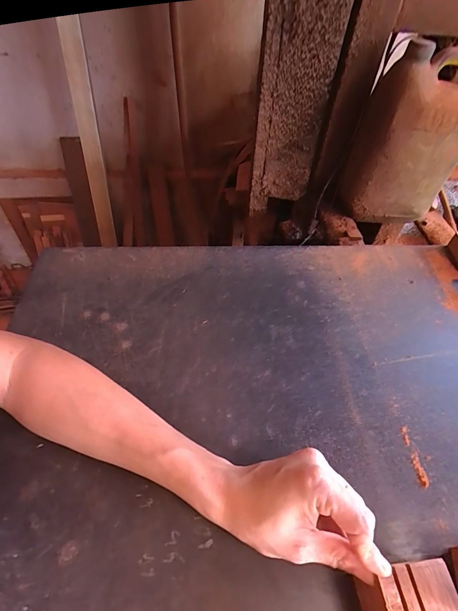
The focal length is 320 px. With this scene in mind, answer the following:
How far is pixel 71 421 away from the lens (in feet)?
0.940

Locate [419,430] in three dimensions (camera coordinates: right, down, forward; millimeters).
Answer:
(213, 140, 348)

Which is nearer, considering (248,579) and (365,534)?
(365,534)

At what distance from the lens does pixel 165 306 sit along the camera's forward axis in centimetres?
44.5

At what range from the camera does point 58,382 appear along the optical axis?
295 mm

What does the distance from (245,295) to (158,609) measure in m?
0.342

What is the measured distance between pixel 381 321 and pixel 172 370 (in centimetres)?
29.5

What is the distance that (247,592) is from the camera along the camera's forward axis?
258 millimetres

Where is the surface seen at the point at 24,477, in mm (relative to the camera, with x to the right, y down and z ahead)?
(-194, 163, 306)

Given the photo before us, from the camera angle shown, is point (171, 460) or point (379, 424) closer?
point (171, 460)

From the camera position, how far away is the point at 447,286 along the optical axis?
49.3cm

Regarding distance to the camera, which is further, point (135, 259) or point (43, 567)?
point (135, 259)

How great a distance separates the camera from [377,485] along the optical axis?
1.019ft

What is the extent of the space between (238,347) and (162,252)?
205mm

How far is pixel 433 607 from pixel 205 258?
1.460ft

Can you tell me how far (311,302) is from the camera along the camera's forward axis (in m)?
0.462

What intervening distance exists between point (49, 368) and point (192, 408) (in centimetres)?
14.8

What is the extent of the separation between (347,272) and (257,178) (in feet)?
1.041

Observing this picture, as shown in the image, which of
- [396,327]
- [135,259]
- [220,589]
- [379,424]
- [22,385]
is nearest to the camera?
[220,589]

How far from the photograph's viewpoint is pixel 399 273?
20.04 inches

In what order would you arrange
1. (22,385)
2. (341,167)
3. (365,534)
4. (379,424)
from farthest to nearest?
(341,167) > (379,424) > (22,385) > (365,534)

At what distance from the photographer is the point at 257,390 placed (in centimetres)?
37.2

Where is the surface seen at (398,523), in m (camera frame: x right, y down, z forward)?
(0.159, 0.205, 0.290)
